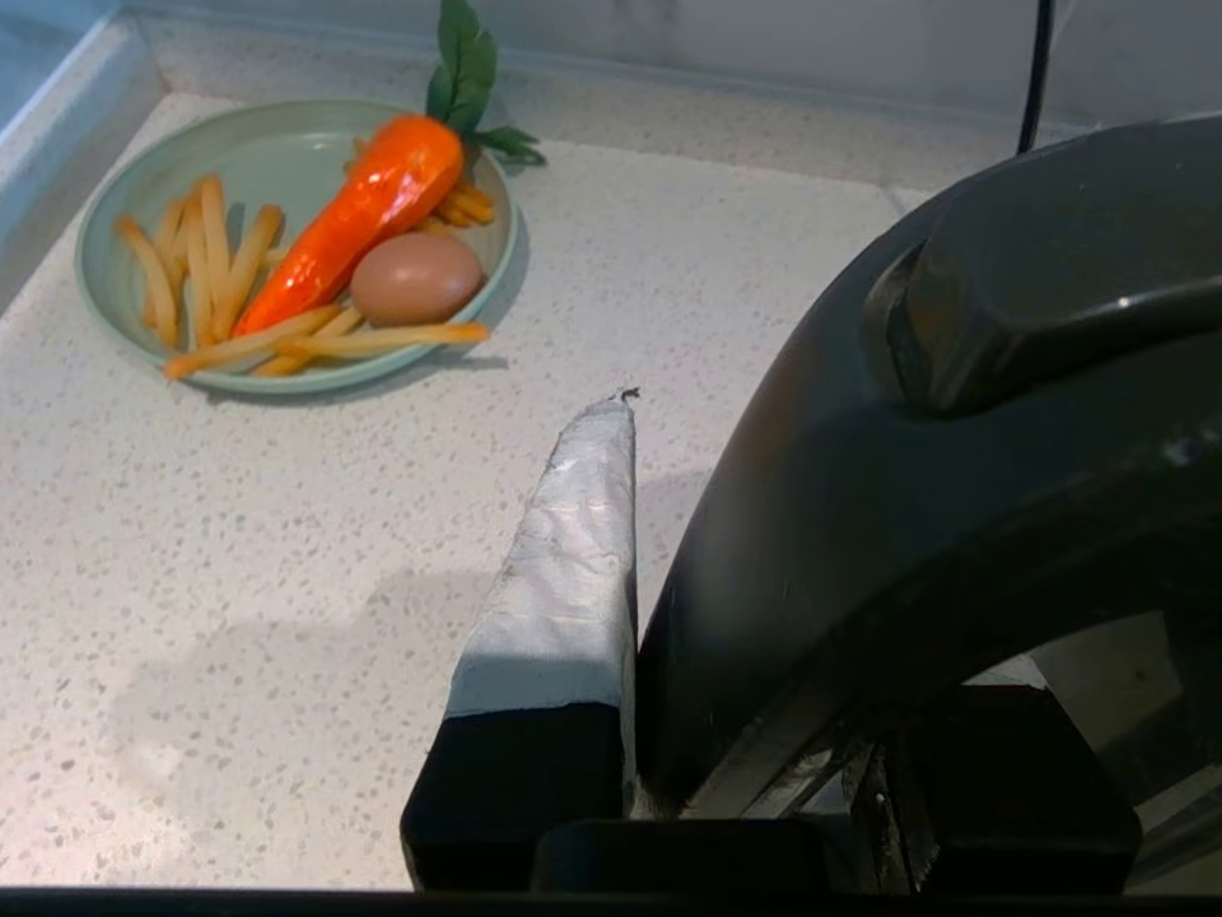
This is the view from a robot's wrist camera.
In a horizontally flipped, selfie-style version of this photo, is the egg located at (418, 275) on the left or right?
right
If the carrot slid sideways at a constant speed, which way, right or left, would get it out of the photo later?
right
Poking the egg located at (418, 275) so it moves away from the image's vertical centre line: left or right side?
right
